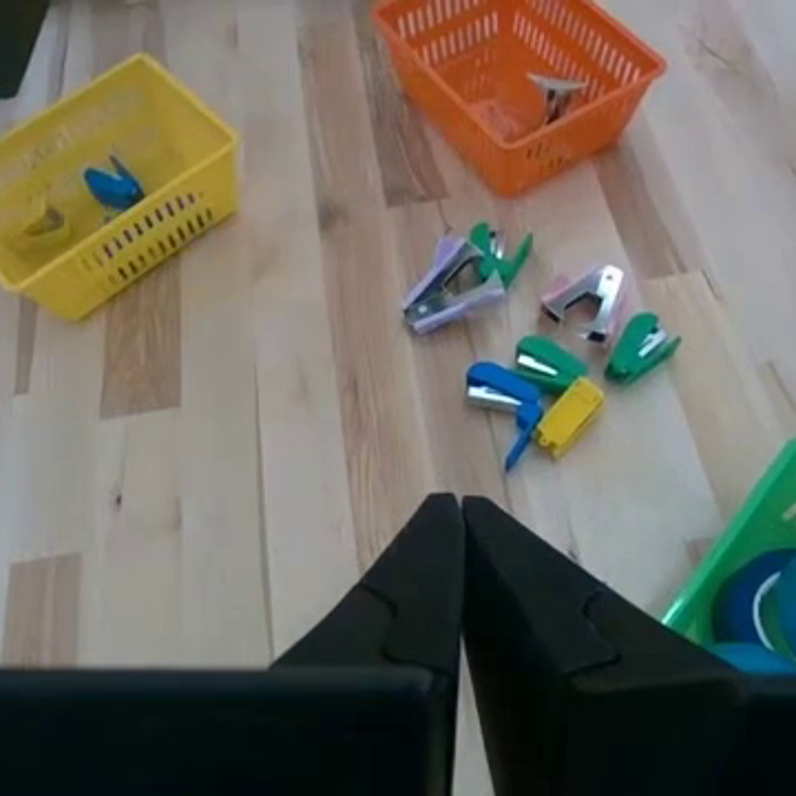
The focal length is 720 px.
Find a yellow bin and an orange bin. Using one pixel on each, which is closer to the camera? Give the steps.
Yellow bin: pixel (29, 213), depth: about 44.6 cm
Orange bin: pixel (467, 45), depth: about 49.4 cm
Compare the depths: 44.6 < 49.4
Closer to the camera: yellow bin
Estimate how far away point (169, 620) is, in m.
0.343
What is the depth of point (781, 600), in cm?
28.5
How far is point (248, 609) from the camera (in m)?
0.343
